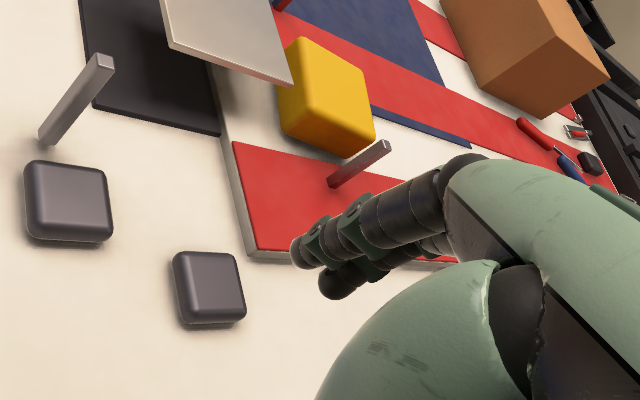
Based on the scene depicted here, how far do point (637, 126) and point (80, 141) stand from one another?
6.080ft

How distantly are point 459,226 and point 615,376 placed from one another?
0.044 meters

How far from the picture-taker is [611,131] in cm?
154.9

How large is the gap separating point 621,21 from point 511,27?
10.353 ft

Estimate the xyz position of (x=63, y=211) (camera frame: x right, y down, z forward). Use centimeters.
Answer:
(-16.4, 0.7, 37.0)

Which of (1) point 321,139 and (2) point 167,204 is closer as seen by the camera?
(2) point 167,204

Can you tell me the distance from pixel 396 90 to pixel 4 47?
1.713ft

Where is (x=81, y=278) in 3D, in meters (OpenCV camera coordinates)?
(-0.155, 0.051, 0.377)

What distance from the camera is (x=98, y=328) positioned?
36.9 cm

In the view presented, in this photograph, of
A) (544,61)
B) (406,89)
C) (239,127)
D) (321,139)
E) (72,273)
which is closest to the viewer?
(72,273)

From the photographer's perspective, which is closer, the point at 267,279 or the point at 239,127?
the point at 267,279

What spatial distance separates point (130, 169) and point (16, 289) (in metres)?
0.132

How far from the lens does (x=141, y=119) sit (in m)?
0.478

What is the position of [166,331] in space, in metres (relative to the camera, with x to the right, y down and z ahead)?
(-0.106, 0.091, 0.402)

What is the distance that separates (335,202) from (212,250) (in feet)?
0.528

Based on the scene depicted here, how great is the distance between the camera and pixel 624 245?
71 millimetres

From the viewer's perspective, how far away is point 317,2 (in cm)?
77.3

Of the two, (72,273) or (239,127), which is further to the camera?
(239,127)

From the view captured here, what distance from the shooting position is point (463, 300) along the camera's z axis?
77 millimetres

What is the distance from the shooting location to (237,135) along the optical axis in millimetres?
533

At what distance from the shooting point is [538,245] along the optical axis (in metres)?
0.079

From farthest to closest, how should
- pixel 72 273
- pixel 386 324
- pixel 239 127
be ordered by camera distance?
pixel 239 127 > pixel 72 273 > pixel 386 324

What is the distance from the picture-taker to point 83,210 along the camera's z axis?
380mm
